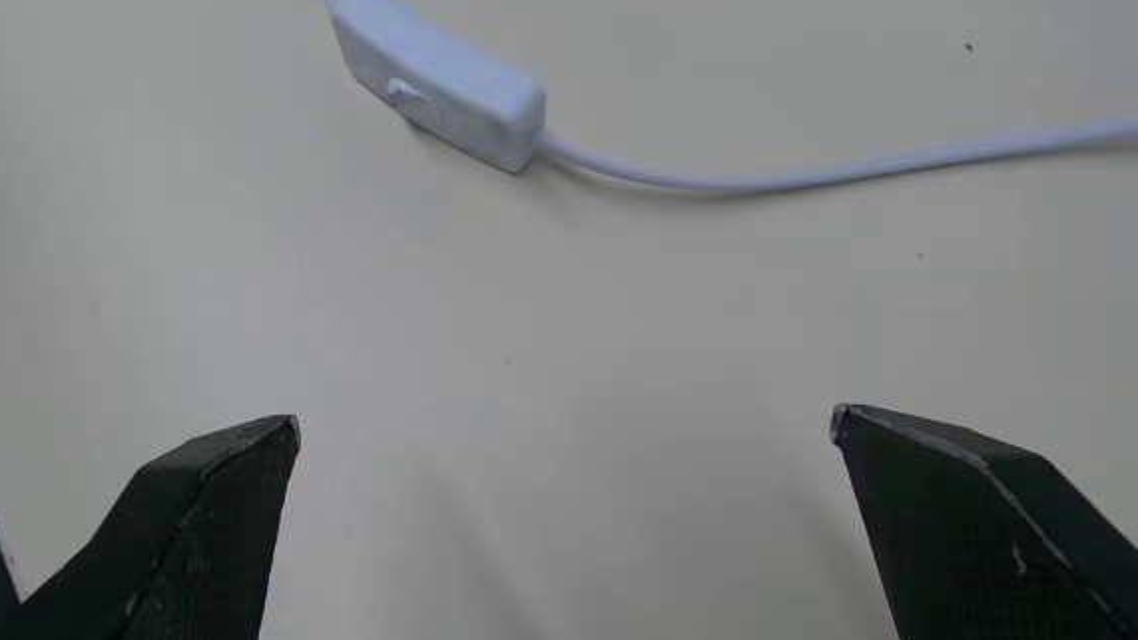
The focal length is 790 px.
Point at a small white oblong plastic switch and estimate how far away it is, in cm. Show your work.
Pixel: (431, 76)
Edges: (333, 17), (536, 139)
Size in pixels = √((536 − 333)² + (139 − 17)²) = 237 px
Physical size ≈ 5.7 cm
Depth = focal length × physical size ÷ size in pixels = 790 × 5.7 ÷ 237 = 19.0 cm
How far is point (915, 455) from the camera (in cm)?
8.4
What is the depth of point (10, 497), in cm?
17.8
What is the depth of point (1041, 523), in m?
0.066
